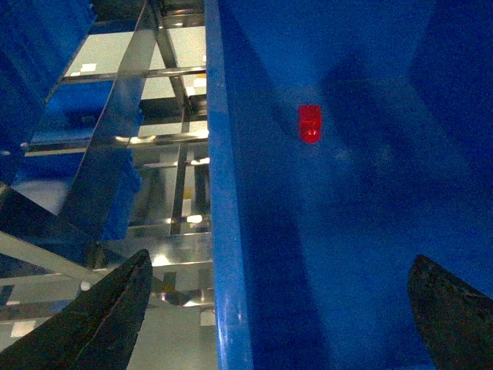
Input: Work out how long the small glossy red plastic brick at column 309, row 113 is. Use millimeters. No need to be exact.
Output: Approximately 59 millimetres
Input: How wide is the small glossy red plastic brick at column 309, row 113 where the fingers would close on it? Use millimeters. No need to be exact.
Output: Approximately 33 millimetres
